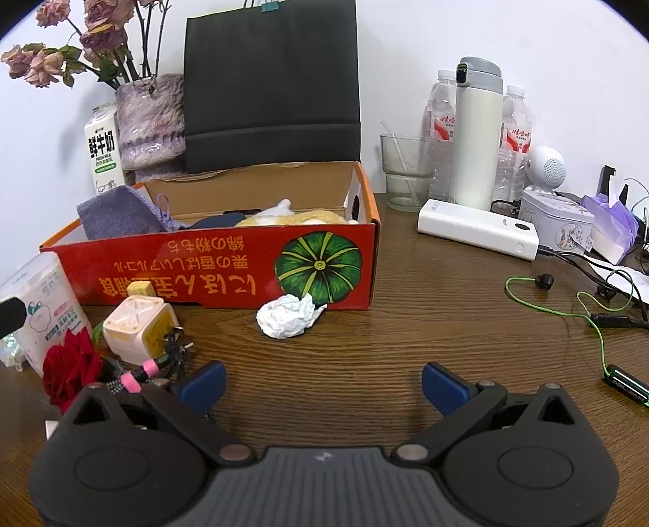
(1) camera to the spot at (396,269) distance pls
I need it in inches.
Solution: Approximately 11.1 inches.
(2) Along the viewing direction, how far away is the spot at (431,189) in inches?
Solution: Approximately 15.8 inches.
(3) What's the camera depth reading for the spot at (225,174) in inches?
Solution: Approximately 15.2 inches.
